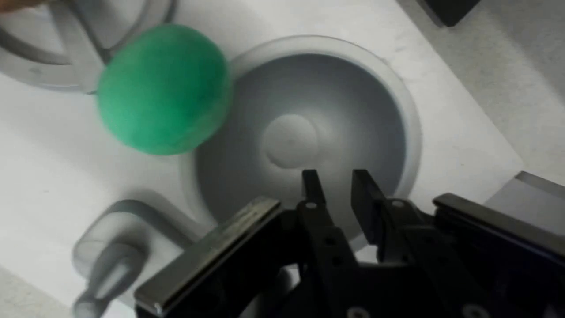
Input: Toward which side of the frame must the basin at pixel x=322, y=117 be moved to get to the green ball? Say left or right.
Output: left
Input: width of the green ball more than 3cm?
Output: yes
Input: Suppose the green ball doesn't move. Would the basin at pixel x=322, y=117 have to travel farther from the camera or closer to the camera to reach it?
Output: closer
